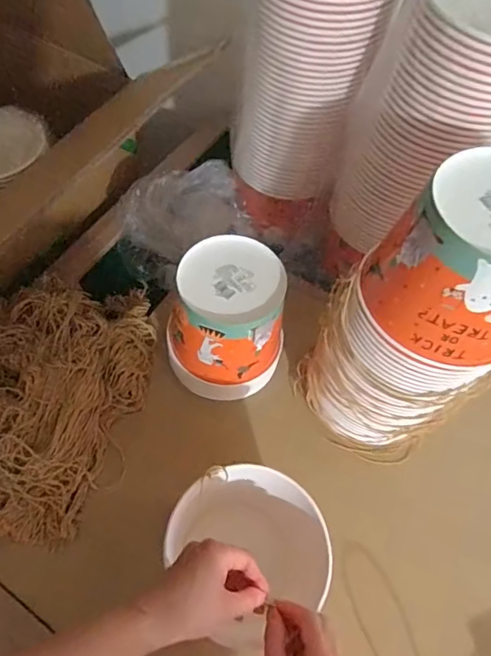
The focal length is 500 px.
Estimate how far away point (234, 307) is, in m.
0.588
